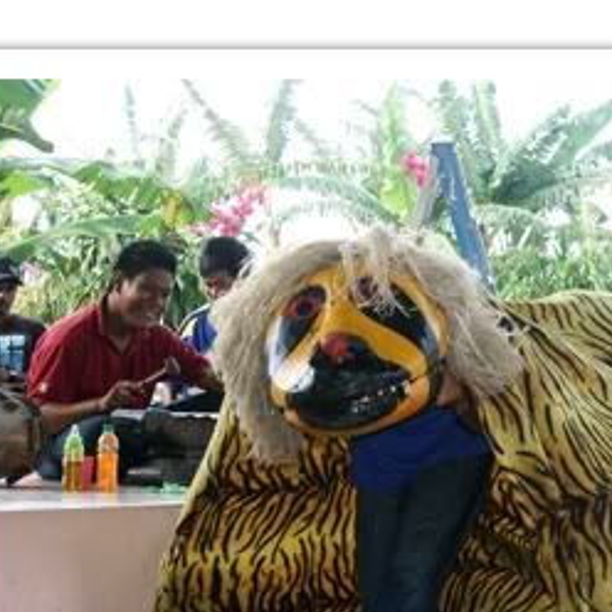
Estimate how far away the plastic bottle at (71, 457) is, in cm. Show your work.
Opposite edges: (74, 425), (72, 491)
Physical span ≈ 21.6 cm
Apparent span = √((74 - 72)² + (491 - 425)²) = 66 px
Focal length ≈ 2480 px
Depth = focal length · physical span / apparent span = 2480 · 21.6 / 66 = 811.6 cm
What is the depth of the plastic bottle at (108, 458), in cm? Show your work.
Opposite edges: (108, 423), (106, 492)
Physical span ≈ 22.5 cm
Apparent span = √((108 - 106)² + (492 - 423)²) = 69 px
Depth = focal length · physical span / apparent span = 2480 · 22.5 / 69 = 808.7 cm
